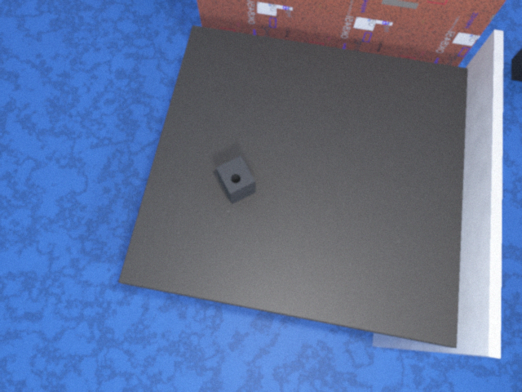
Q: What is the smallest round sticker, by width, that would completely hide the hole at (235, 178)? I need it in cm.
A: 2.1cm
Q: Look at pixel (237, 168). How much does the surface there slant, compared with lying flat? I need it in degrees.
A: 0 degrees
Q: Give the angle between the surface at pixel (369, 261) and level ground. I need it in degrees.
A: 0 degrees
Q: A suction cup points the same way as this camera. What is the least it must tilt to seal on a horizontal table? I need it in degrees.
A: 18 degrees
